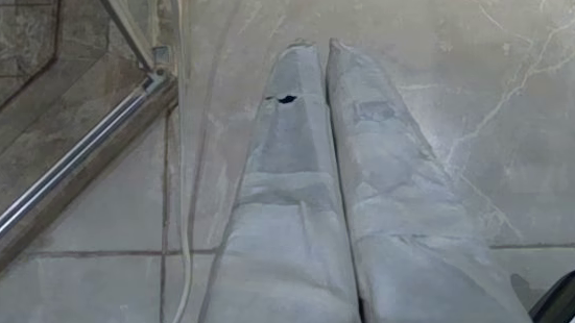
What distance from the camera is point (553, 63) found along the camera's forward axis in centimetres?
72.7

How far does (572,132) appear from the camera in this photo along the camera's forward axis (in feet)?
2.346

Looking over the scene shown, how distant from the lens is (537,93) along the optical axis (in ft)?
2.366

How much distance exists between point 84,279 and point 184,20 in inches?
11.23

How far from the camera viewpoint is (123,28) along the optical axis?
54.8 centimetres

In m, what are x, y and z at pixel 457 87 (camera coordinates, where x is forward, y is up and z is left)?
(0.721, 0.078, -0.178)

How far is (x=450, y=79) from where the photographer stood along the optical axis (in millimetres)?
722

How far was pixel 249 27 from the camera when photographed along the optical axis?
0.727m

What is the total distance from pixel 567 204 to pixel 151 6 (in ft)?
1.536

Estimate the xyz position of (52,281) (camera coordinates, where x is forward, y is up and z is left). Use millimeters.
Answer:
(668, -117, 230)

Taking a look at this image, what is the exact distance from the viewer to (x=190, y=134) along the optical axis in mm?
705

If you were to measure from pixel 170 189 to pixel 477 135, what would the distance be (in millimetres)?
320

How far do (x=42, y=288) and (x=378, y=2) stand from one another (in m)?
0.454

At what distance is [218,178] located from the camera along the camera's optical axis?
2.289 feet

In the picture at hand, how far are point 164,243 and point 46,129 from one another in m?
0.163

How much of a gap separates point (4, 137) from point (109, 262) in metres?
0.164

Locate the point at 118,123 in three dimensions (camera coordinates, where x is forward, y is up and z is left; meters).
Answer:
(0.658, 0.037, 0.166)

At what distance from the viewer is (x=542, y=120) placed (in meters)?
0.716
